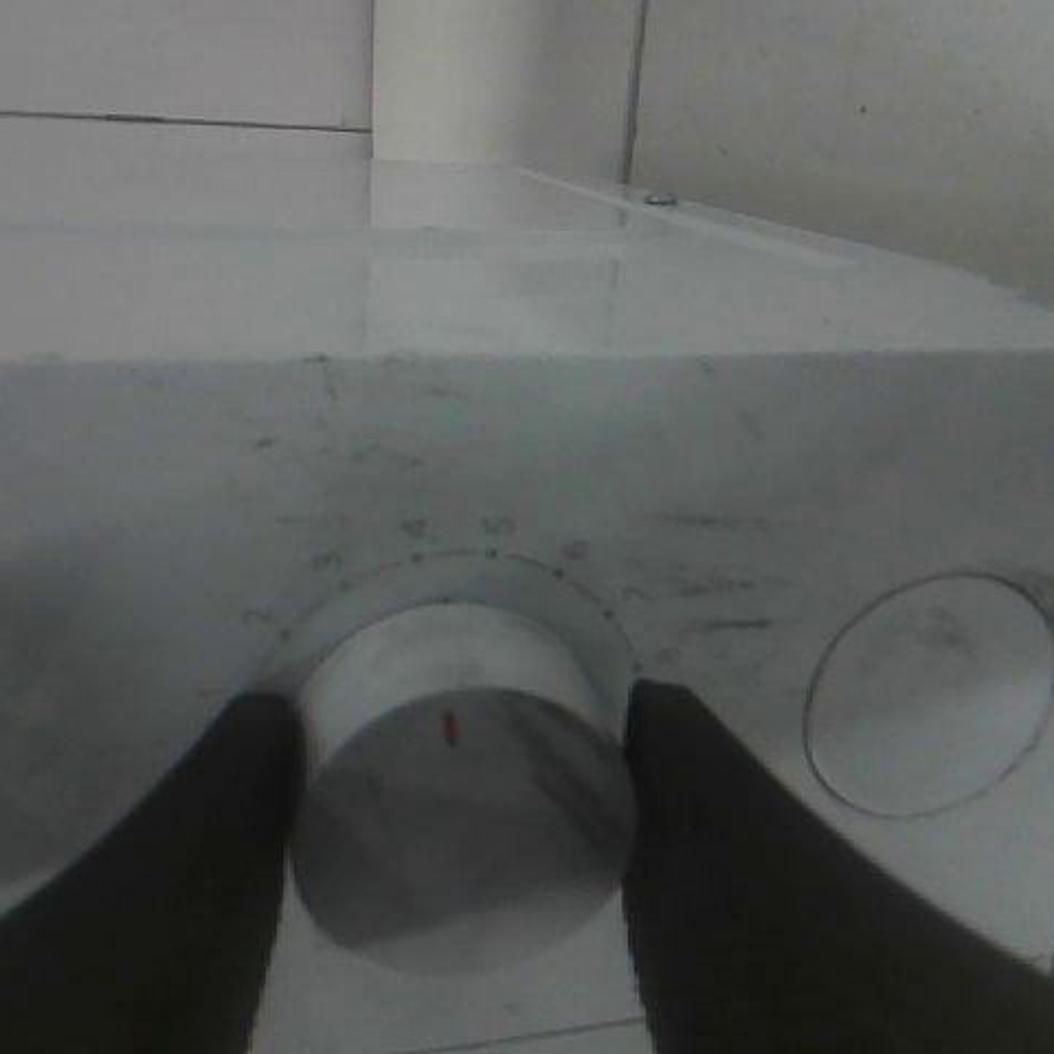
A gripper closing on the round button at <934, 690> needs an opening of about 3.5 cm.
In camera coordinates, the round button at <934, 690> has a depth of 14.1 cm.
